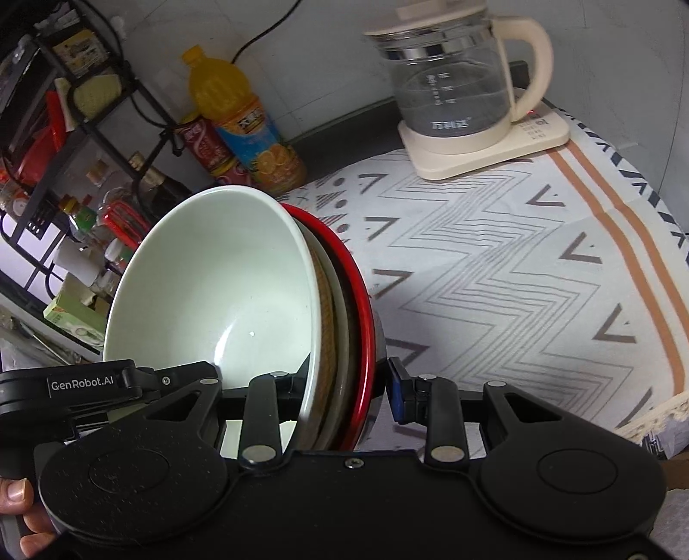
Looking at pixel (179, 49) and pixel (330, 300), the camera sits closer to pixel (330, 300).
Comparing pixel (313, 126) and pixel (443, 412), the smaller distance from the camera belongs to pixel (443, 412).
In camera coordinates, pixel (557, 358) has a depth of 222 mm.
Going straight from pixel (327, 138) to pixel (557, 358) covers 458 mm.
